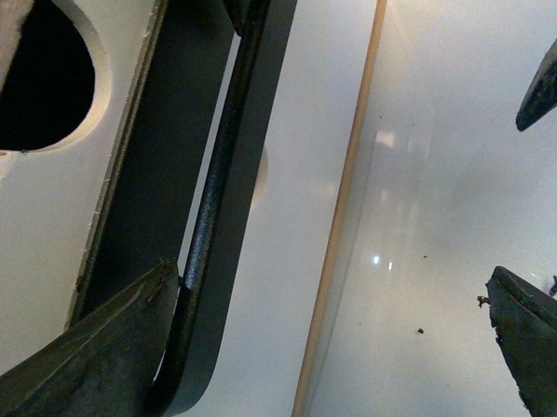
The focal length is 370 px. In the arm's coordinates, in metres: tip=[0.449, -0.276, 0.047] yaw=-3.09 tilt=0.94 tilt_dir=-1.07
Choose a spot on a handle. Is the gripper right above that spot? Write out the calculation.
Handle: at (219, 184)
Going straight down, the gripper lands at: (430, 297)
Error right in the picture ~ -0.015 m
Error up in the picture ~ 0.020 m
Picture right, in the arm's axes = (cos(yaw), sin(yaw)) = (cos(-3.09), sin(-3.09)) = (-0.999, -0.052)
Picture up, in the arm's axes = (-sin(yaw), cos(yaw)) = (0.052, -0.999)
Move = error right * picture right + error up * picture up = -0.015 * (-0.999, -0.052) + 0.020 * (0.052, -0.999) = (0.016, -0.019) m
Target = tip + move = (0.449, -0.276) + (0.016, -0.019) = (0.465, -0.295) m
Length of the move = sqrt(0.016**2 + (-0.019)**2) = 0.025 m
Lined up (within 0.02 m)? 0.025 >= 0.02, so no
